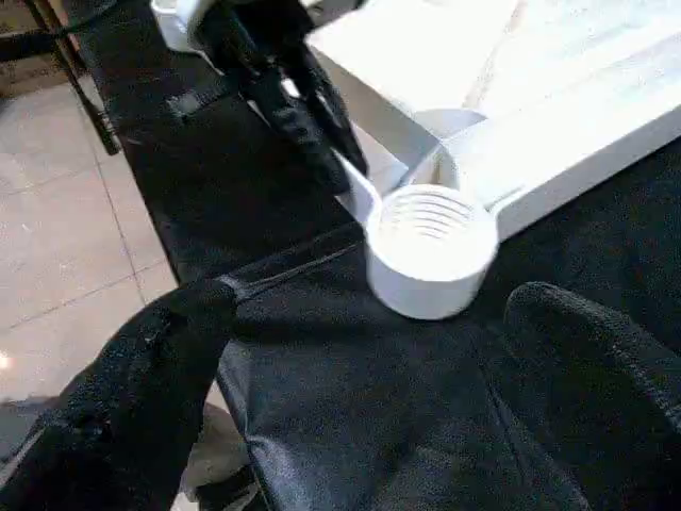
* **the point at (x=653, y=365) camera distance (millimeters):** 65
* **estimated depth of the point at (x=89, y=414) (millimeters):** 57
* **the point at (x=98, y=416) vs the point at (x=563, y=425) farther:** point at (x=563, y=425)
* **point-to-point distance the point at (x=653, y=365)–the point at (x=89, y=414) (millimeters):** 84
* **distance the point at (x=599, y=397) to the point at (x=647, y=391) (millimeters):** 10
